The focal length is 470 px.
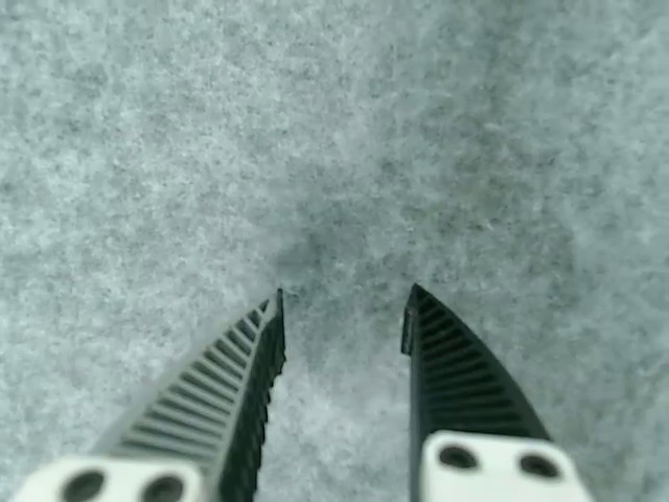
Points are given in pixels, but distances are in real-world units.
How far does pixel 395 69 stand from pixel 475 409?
87 mm

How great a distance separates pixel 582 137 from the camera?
0.440ft

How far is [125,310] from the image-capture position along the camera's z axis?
132 millimetres

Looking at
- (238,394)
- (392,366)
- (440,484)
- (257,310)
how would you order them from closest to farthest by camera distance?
1. (440,484)
2. (238,394)
3. (257,310)
4. (392,366)

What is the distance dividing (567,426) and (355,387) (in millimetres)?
66

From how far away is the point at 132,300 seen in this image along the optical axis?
0.132 meters

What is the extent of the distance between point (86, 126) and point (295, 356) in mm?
84

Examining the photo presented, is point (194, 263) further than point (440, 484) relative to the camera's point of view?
Yes

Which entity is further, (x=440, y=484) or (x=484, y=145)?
(x=484, y=145)

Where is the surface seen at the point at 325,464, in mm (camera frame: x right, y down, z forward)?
(1, 66, 144)

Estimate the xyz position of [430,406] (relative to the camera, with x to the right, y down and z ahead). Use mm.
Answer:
(20, 30, 89)

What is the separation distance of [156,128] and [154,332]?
5.6 cm

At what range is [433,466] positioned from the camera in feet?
0.229

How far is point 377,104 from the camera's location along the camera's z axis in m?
0.129

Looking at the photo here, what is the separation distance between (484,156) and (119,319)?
0.111 metres

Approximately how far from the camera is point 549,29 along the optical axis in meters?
0.129

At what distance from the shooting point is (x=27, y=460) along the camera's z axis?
13.9cm

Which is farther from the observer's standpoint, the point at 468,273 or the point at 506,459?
the point at 468,273

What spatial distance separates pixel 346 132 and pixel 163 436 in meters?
0.086

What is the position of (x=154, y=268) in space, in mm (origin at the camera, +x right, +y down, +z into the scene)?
(-47, 6, 131)

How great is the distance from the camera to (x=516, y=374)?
0.144 m

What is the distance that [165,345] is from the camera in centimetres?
13.4

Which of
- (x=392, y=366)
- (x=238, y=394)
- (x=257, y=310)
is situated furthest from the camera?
(x=392, y=366)
